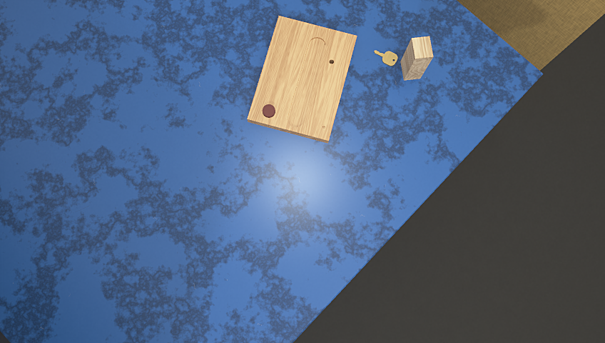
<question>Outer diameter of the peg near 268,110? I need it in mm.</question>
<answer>22</answer>
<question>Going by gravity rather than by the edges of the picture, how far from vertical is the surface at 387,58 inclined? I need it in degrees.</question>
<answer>90</answer>
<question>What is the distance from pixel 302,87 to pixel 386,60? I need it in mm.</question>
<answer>156</answer>
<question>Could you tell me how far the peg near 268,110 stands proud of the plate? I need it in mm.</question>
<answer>7</answer>
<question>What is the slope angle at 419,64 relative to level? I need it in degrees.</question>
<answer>90</answer>
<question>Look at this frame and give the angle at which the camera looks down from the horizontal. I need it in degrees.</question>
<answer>78</answer>
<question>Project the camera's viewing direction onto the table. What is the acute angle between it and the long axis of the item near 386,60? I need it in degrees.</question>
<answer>67</answer>
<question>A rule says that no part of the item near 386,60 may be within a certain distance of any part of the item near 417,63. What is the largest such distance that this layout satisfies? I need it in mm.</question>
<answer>7</answer>
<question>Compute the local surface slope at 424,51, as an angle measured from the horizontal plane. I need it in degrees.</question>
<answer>0</answer>
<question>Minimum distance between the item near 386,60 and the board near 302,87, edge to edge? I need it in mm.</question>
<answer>36</answer>
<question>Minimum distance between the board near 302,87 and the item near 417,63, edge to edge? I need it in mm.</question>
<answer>85</answer>
